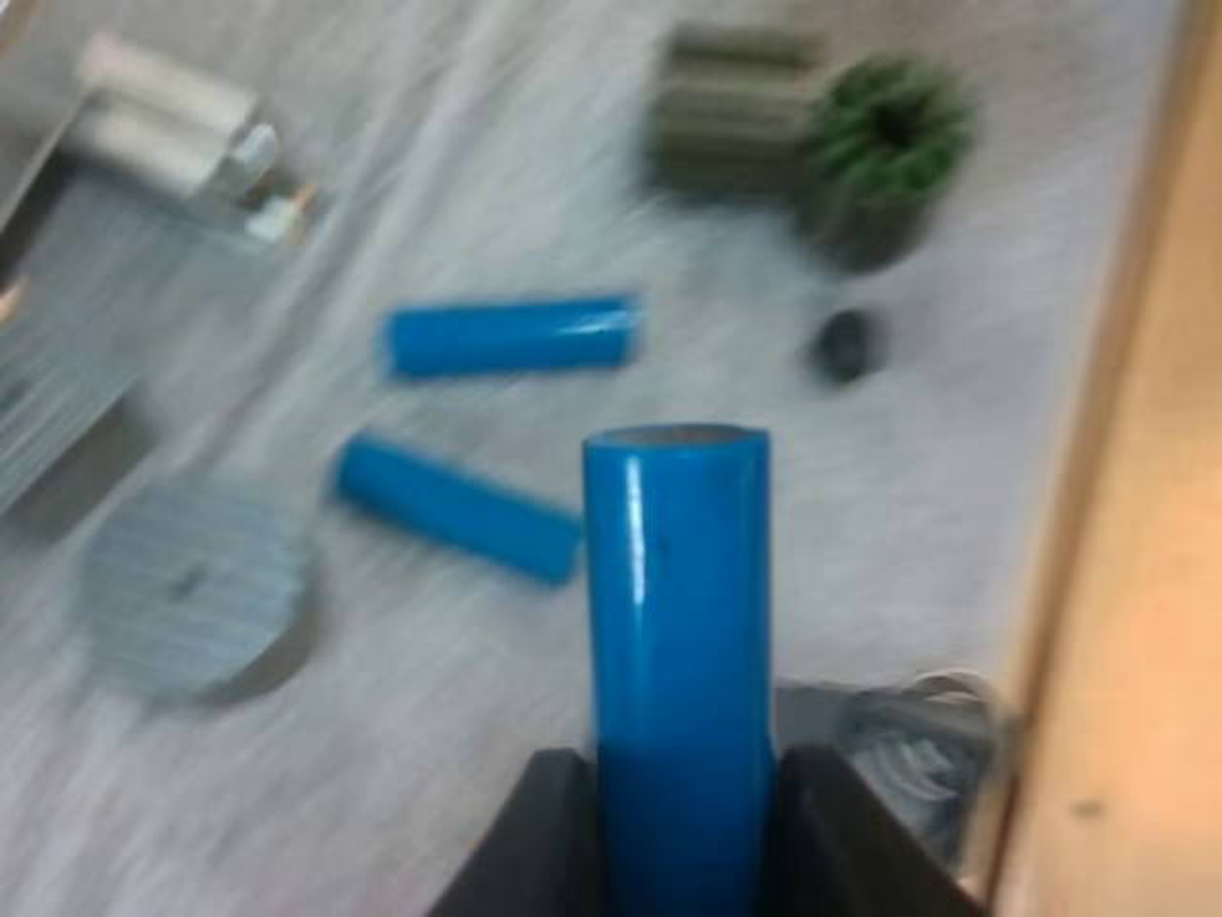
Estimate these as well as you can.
[request] If x increases rightward in the image, is the image x of the grey disc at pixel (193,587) minus the image x of the blue cylinder at pixel (676,495) negative or positive?
[reply] negative
[request] Is a rightward sweep from the image centre the one that risks meeting the grey disc?
[reply] no
[request] If the camera's view of one object were obstructed by the other after lining them up, which would be doing the obstructing, the blue cylinder at pixel (676,495) or the grey disc?
[reply] the blue cylinder
[request] If the camera may only move in a straight line, which of the blue cylinder at pixel (676,495) or the grey disc is the longer trip to bump?
[reply] the grey disc
